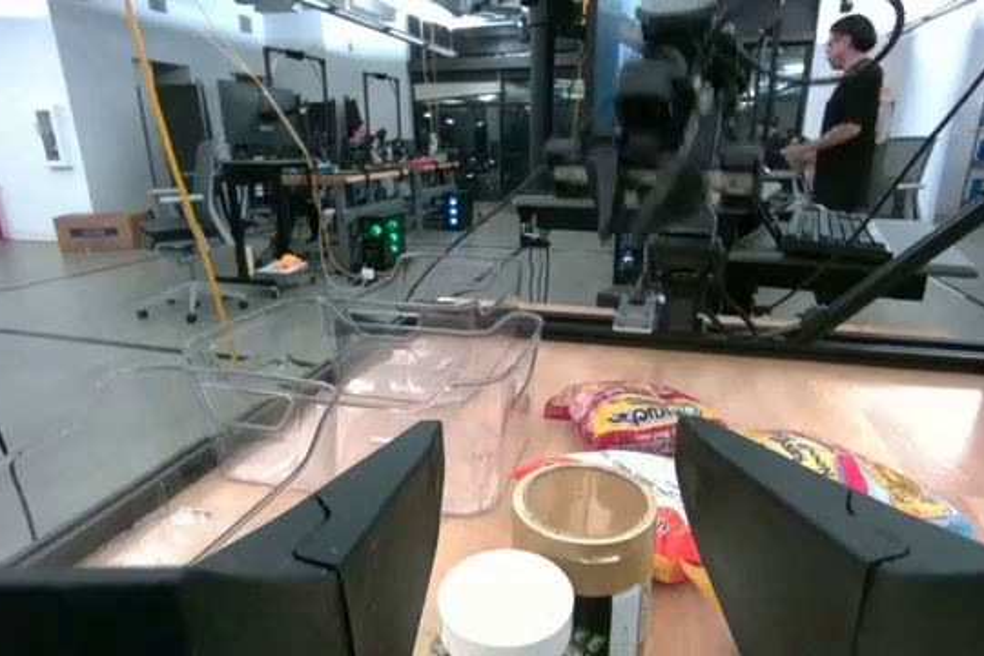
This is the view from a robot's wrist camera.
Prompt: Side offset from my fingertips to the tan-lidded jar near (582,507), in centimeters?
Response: The sideways correction needed to align the end effector with the tan-lidded jar near (582,507) is 2.4 cm right.

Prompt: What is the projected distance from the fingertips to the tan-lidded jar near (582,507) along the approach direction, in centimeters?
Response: Looking down the gripper's axis, the fingertips are behind the tan-lidded jar near (582,507) by 11.5 cm.

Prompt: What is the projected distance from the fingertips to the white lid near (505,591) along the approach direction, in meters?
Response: In the pointing direction, the distance still to close between the jaws and the white lid near (505,591) is 0.055 m.

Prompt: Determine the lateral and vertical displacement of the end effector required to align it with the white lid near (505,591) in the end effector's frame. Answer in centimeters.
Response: To center the white lid near (505,591) on the tool axis, the gripper moves 0.9 cm left and 8.9 cm down.

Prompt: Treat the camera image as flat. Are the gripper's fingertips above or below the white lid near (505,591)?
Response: The gripper's fingertips appear above the white lid near (505,591) in the camera image.

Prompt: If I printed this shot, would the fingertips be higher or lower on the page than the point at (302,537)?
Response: In the shot, the fingertips appear higher than the point at (302,537).

